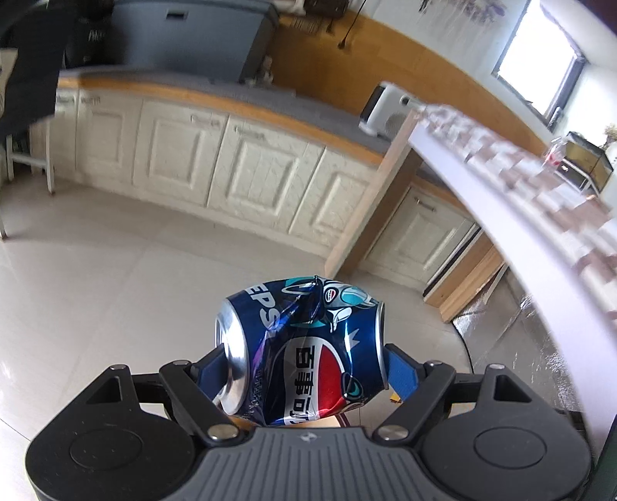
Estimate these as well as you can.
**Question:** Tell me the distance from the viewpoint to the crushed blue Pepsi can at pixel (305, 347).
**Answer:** 12.9 cm

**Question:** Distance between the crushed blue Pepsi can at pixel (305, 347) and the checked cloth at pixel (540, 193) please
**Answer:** 30.8 cm

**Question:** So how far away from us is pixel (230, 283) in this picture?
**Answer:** 92.0 cm

